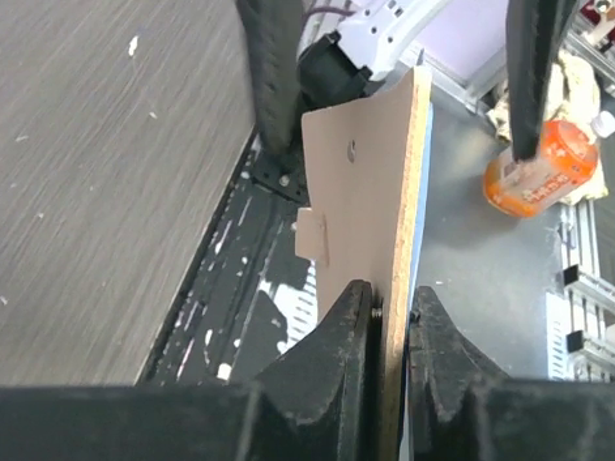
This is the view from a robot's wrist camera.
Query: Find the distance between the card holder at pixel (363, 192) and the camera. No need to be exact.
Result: The camera is 16 centimetres from the card holder at pixel (363, 192).
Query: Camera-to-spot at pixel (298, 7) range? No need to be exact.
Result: Maybe 16 centimetres.
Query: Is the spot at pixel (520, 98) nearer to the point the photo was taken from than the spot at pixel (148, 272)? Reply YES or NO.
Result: YES
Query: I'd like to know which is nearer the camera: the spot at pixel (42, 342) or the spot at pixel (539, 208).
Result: The spot at pixel (42, 342) is nearer.
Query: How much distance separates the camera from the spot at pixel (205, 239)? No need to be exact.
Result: Roughly 57 centimetres.
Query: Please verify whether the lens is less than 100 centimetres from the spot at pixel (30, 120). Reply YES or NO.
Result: YES
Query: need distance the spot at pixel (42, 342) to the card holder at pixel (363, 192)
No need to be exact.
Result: Around 39 centimetres.
